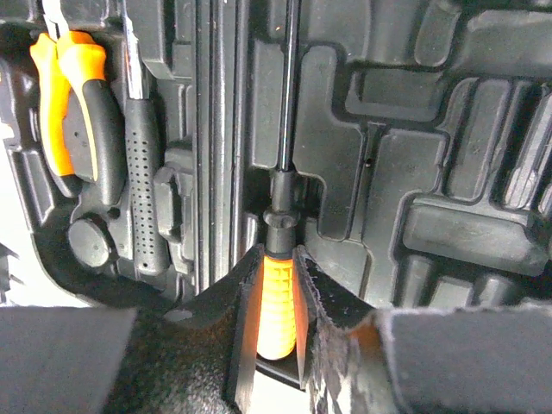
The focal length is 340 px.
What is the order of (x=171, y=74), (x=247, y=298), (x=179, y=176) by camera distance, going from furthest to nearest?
(x=179, y=176), (x=171, y=74), (x=247, y=298)

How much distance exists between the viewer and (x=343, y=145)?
0.136 m

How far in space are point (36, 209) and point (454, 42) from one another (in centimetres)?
28.4

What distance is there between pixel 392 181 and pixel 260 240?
0.073 m

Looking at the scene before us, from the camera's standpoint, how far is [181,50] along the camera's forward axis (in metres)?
0.160

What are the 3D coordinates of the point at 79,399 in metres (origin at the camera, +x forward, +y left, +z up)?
(0.029, 0.017, -0.017)

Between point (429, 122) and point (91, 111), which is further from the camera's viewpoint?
point (91, 111)

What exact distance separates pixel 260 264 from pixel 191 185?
86 millimetres

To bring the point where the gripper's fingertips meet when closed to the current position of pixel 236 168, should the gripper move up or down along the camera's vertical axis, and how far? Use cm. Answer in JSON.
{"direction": "up", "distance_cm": 3.8}

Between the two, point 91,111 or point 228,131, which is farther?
point 91,111

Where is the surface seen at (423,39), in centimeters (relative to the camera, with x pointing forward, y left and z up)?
(12.2, -5.3, 6.3)

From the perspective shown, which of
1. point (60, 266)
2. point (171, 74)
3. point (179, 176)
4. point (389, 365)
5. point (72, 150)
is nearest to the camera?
point (389, 365)

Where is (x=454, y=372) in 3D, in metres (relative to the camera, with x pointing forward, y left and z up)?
(0.030, -0.016, -0.015)

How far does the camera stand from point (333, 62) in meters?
0.130

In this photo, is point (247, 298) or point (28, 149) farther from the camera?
point (28, 149)

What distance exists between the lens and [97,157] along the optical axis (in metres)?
0.205

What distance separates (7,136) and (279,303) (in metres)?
0.213

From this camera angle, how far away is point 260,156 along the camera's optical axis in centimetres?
15.2

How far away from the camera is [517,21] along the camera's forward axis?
111mm

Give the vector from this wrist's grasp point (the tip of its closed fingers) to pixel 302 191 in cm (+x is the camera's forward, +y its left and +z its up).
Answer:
(1.3, -1.2, 2.8)

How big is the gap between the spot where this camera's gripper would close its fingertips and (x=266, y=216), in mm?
23

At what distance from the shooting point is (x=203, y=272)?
0.621ft

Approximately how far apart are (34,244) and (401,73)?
0.279m

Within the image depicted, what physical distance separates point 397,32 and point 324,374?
0.122m

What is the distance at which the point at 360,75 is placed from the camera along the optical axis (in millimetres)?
133

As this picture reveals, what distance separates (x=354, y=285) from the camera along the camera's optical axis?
0.528ft

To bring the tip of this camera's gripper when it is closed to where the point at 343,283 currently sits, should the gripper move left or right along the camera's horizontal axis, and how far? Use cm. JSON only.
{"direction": "right", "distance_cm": 3.2}
